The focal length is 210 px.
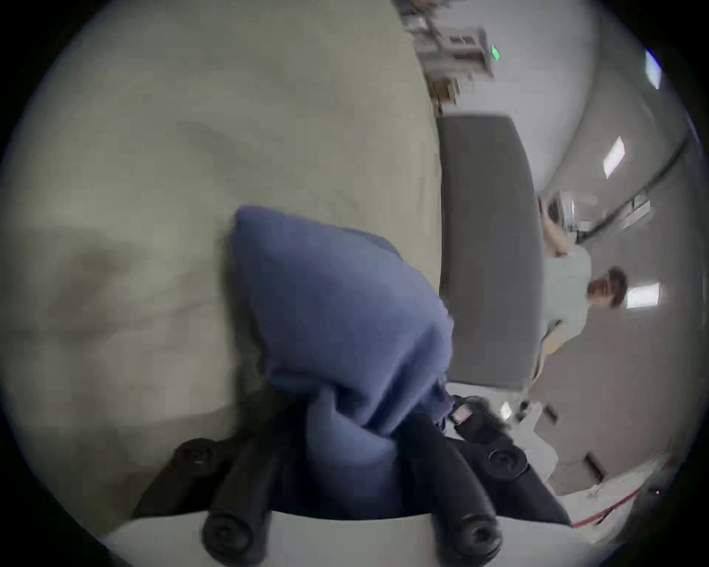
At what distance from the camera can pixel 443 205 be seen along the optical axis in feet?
2.975

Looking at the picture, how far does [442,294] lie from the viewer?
863mm

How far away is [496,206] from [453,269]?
376 mm

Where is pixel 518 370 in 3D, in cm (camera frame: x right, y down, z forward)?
(69.9, 36.9, 67.0)

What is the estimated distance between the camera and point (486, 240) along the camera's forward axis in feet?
2.629

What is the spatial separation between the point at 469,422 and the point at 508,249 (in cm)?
83.2

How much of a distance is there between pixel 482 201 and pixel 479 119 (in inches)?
23.77

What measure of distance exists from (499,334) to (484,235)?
439mm

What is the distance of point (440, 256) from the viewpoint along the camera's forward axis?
0.854 meters

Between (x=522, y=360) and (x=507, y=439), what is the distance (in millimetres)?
753

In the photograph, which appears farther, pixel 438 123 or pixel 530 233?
pixel 438 123

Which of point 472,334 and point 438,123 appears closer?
point 472,334

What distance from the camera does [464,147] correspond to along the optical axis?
2.875 feet

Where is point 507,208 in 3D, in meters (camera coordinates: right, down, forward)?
(0.708, -0.355, 0.765)

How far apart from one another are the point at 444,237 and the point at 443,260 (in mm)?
109

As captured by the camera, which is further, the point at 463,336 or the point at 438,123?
the point at 438,123

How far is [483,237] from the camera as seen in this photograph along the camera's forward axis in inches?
31.89

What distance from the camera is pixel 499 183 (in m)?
0.785

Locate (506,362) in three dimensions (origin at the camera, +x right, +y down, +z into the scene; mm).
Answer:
(645, 332, 700)

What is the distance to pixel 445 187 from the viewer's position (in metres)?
0.909

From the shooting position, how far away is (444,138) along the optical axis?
0.931m
